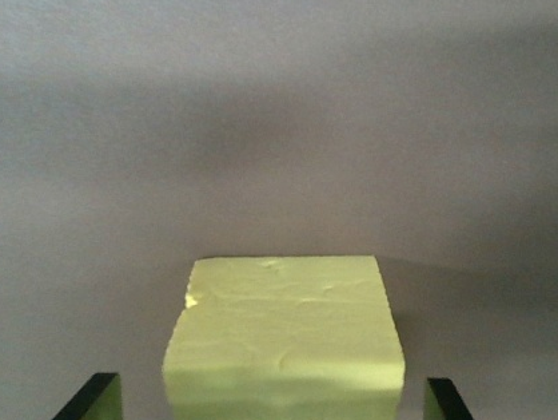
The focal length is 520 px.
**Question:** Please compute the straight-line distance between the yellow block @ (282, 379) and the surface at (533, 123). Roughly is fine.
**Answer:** Approx. 11 centimeters

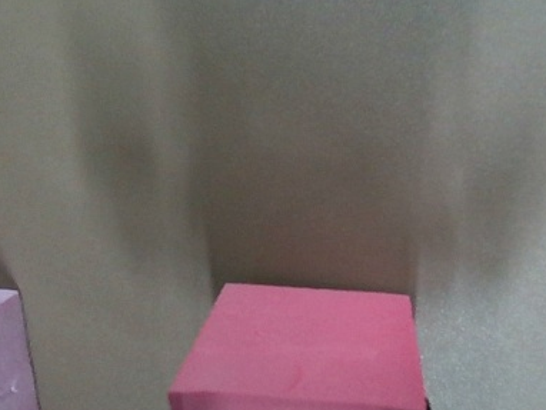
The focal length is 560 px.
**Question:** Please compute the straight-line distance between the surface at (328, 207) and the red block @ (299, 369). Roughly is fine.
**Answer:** Approx. 6 centimeters

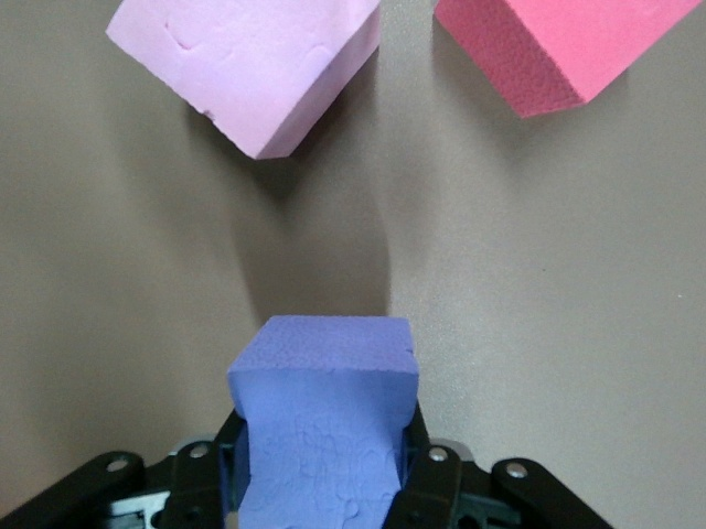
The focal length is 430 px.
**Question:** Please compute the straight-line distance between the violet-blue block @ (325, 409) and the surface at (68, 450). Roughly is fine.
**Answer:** Approx. 21 centimeters

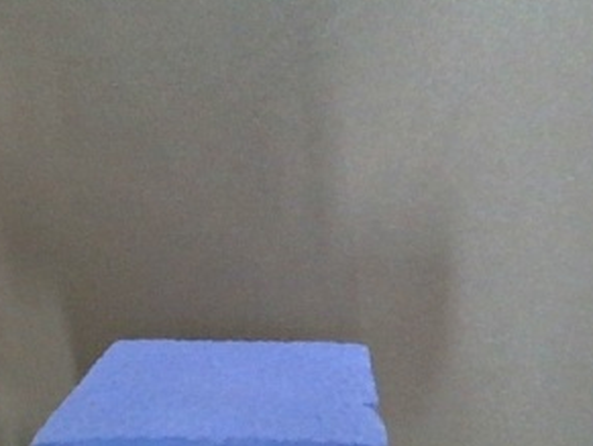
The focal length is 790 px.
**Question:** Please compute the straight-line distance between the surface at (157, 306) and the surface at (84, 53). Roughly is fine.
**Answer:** Approx. 6 centimeters

